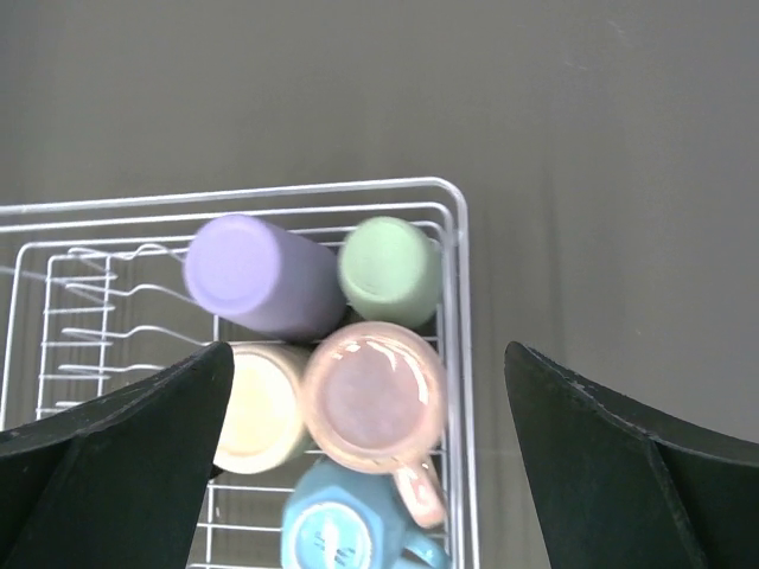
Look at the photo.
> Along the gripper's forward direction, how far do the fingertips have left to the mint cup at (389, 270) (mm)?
106 mm
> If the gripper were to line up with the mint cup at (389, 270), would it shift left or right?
Right
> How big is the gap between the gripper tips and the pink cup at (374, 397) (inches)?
4.6 in
